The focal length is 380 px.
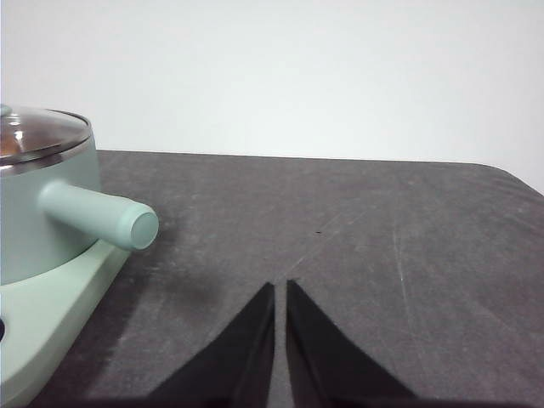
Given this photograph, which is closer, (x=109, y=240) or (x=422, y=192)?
(x=109, y=240)

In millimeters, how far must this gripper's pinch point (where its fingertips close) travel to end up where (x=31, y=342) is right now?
188

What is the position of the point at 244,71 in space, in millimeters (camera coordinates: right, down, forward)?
(-60, -230, 673)

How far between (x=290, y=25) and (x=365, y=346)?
1.737 ft

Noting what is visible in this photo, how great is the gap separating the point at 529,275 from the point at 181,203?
0.43 meters

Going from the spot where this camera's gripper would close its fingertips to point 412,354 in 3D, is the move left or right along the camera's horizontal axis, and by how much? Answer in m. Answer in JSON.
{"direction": "right", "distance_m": 0.105}

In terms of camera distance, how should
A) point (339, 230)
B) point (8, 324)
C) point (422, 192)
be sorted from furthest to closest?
point (422, 192)
point (339, 230)
point (8, 324)

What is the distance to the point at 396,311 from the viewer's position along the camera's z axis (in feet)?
1.15

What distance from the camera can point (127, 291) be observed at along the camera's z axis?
0.36 m

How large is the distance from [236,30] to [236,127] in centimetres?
16.4

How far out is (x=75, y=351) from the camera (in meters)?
0.29

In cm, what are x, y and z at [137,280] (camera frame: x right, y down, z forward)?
(-13.7, 7.6, 37.3)

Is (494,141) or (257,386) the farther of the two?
(494,141)

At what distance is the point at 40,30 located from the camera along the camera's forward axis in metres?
0.64

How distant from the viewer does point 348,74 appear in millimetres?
673

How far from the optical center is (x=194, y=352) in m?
0.30

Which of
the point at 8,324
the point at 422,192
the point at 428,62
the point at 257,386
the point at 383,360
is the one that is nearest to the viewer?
the point at 257,386

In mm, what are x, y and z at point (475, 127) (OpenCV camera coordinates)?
(364, -140, 713)

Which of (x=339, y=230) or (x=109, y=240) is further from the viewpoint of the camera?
(x=339, y=230)

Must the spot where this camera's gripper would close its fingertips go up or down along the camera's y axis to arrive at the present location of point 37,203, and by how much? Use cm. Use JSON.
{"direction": "up", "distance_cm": 2.9}

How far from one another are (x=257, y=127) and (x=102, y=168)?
0.907 feet

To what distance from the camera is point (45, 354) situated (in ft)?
0.75

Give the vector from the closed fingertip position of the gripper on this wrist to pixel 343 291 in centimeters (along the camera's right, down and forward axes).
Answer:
(6.2, 5.7, 24.8)

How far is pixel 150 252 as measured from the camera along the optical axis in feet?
1.38

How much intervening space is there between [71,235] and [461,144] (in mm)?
675

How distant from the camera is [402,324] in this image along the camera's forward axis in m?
0.33

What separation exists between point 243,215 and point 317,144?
280 mm
